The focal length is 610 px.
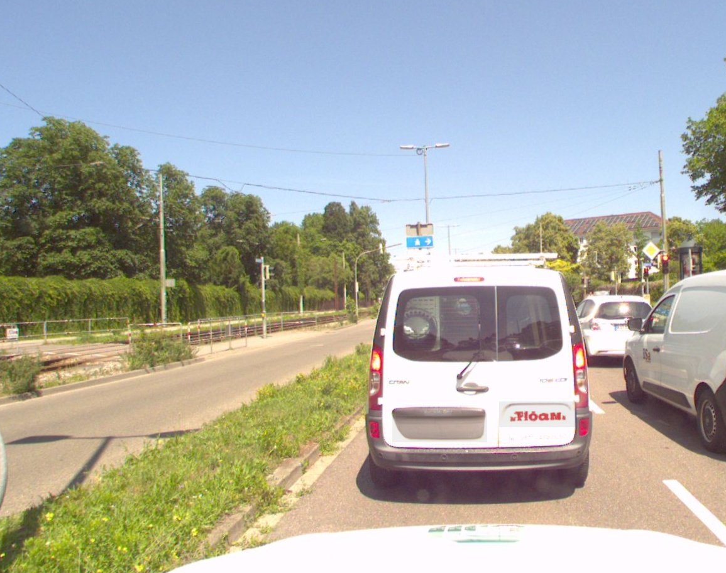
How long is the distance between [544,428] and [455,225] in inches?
2229

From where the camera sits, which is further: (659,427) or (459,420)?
(659,427)

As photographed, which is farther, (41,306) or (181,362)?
(41,306)

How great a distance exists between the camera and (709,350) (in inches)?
213

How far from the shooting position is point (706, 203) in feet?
135

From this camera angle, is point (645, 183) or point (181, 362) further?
point (645, 183)

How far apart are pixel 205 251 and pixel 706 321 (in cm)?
5499

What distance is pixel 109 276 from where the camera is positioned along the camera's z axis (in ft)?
146

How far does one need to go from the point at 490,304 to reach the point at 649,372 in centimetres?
403

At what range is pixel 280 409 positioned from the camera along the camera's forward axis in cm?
762

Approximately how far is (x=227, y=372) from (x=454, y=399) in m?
10.9

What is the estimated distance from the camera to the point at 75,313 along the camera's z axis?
120 ft

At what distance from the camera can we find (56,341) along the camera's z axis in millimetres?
32202

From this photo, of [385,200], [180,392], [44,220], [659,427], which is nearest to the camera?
[659,427]

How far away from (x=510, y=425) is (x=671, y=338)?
128 inches

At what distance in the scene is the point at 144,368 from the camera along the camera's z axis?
15.6m

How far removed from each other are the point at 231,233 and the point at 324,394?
64644 millimetres

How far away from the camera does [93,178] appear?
45.4 metres

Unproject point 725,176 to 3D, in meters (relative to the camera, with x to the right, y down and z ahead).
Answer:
(24.21, -7.26, 37.26)

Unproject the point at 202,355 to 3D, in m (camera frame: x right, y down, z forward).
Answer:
(-4.70, 2.11, 19.87)

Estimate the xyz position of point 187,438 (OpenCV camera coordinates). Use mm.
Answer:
(-1679, 1511, 6472)

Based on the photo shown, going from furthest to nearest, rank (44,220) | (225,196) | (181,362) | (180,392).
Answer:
(225,196) → (44,220) → (181,362) → (180,392)

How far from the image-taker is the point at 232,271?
59.2m
